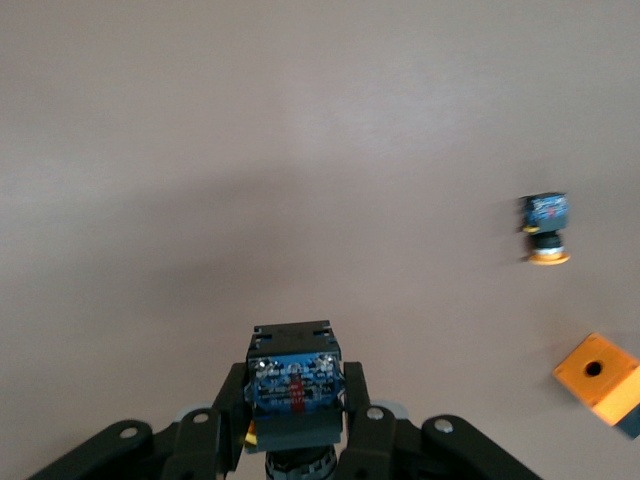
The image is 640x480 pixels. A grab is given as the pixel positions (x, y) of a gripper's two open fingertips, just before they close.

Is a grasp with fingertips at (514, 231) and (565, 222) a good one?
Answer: Yes

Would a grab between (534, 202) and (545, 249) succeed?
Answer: No

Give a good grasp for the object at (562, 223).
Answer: [[510, 230], [570, 211]]

